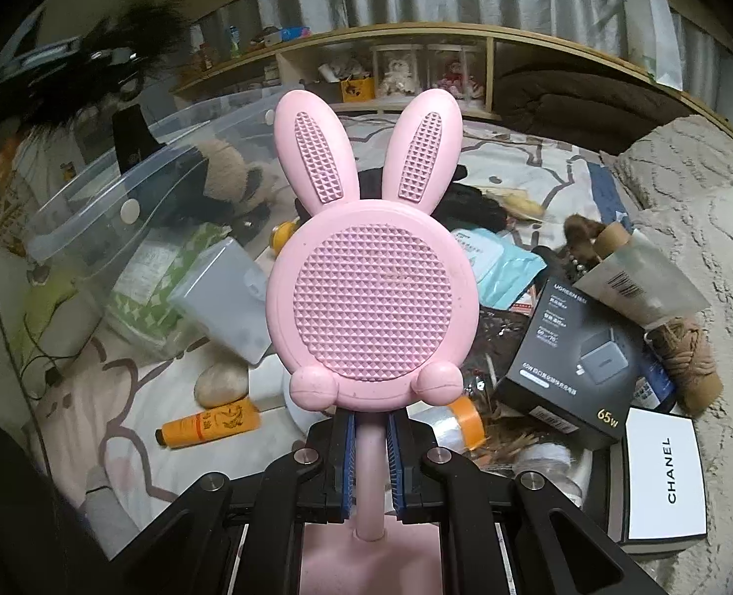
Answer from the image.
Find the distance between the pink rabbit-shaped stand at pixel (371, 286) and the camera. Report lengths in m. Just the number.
0.087

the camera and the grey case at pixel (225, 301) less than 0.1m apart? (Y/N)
N.

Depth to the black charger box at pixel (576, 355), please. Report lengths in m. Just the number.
0.167

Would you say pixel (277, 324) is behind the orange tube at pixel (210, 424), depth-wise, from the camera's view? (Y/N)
N.

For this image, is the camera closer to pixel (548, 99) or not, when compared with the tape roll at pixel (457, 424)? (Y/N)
N.

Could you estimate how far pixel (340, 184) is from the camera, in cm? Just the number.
9.2

